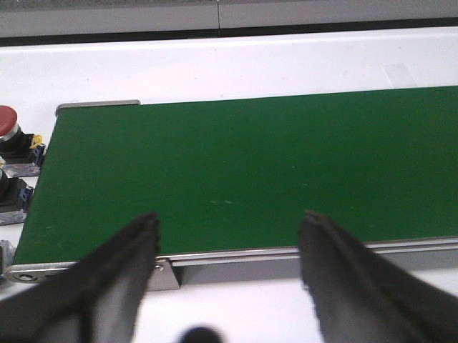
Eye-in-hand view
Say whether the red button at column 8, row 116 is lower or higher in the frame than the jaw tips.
Higher.
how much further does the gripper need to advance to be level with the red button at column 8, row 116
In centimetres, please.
~22.2cm.
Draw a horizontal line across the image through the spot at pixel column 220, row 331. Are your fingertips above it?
Yes.
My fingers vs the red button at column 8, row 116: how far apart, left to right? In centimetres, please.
19.8cm to the left.
